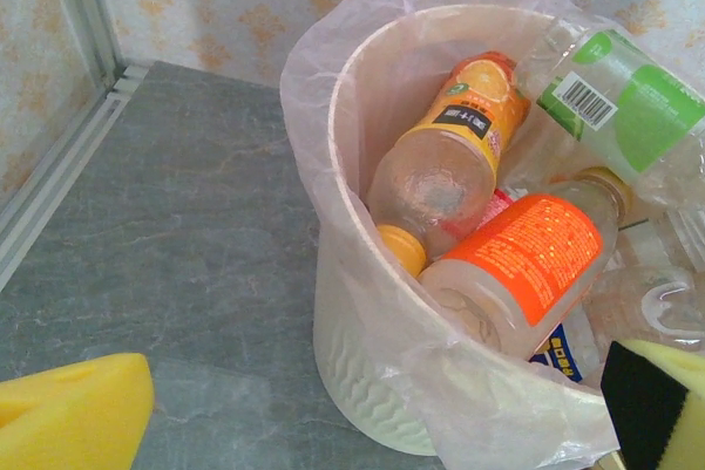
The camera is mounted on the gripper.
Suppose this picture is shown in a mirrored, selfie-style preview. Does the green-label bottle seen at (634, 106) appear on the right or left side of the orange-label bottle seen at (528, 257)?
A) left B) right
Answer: A
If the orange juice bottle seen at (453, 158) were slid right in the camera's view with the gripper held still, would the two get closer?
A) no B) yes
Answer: A
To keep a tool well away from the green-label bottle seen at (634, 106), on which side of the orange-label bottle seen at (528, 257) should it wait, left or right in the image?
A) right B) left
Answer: B
